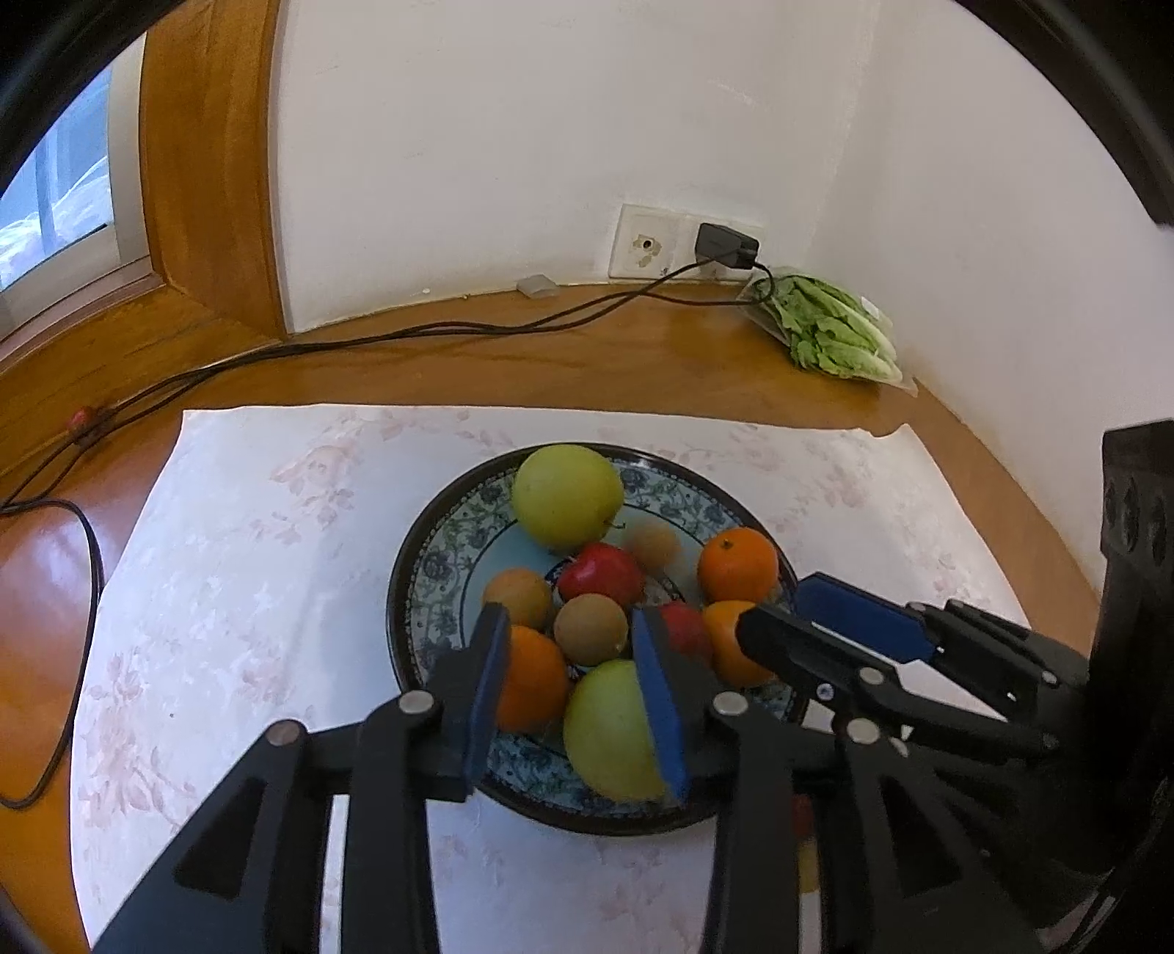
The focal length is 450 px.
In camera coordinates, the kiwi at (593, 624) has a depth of 5.7 in.
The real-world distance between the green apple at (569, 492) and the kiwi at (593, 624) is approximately 2.1 in.
